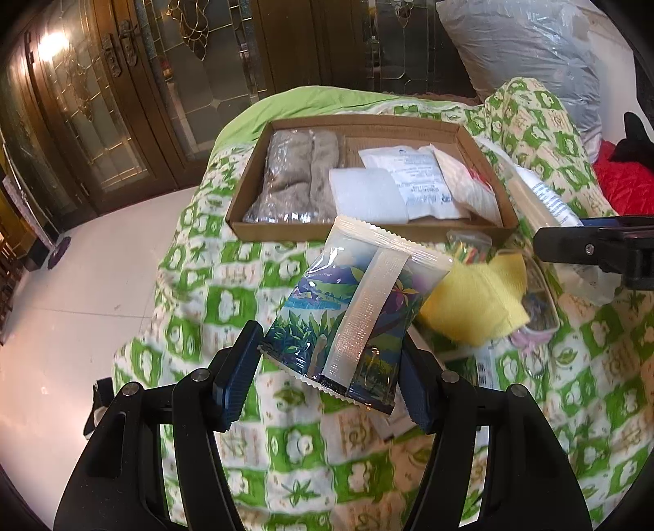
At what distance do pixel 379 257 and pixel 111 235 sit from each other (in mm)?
1634

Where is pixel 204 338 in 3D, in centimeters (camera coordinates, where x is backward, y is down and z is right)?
(-17.9, 5.6, -9.5)

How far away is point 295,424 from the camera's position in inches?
6.04

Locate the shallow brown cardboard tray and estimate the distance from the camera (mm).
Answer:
(487, 163), 250 mm

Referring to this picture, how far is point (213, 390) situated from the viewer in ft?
0.227

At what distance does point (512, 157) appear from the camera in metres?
0.250

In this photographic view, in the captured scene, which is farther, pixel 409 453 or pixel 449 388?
pixel 409 453

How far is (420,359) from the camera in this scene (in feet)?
0.282

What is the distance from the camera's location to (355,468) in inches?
5.29

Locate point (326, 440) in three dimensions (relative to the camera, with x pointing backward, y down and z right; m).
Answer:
(-0.147, 0.122, 0.002)

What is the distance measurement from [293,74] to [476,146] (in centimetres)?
87.4

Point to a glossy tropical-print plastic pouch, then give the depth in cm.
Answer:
[354, 311], 10.6 cm

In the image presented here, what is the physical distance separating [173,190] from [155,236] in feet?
1.143

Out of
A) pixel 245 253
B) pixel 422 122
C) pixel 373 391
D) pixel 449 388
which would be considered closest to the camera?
pixel 449 388

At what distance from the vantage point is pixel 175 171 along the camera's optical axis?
3.661 ft

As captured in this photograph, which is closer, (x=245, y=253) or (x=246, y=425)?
(x=246, y=425)

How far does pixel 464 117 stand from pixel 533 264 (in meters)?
0.296

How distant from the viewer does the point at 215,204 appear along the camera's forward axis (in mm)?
284

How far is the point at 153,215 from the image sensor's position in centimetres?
112.3
